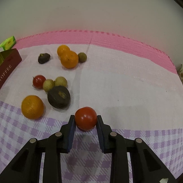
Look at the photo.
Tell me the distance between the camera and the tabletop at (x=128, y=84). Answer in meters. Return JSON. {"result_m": 0.18}
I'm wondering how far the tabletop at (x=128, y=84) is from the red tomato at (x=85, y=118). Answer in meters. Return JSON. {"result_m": 0.13}
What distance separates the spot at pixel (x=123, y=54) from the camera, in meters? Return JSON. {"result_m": 0.25}
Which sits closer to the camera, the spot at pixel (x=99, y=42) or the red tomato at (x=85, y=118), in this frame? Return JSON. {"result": "red tomato at (x=85, y=118)"}
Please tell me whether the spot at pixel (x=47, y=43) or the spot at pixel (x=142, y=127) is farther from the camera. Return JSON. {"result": "spot at pixel (x=47, y=43)"}
